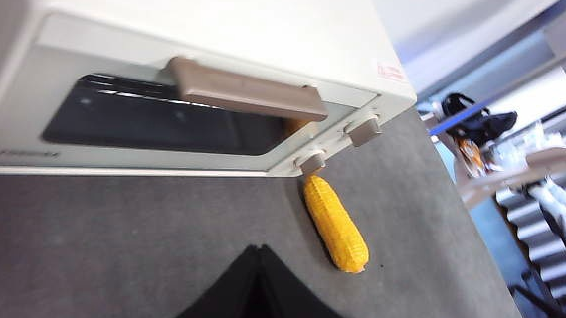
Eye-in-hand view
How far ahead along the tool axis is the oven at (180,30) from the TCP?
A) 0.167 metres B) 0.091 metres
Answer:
A) 0.167 metres
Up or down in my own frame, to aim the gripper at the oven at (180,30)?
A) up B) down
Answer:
A) up
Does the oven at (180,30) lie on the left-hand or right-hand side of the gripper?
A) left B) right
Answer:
A) left
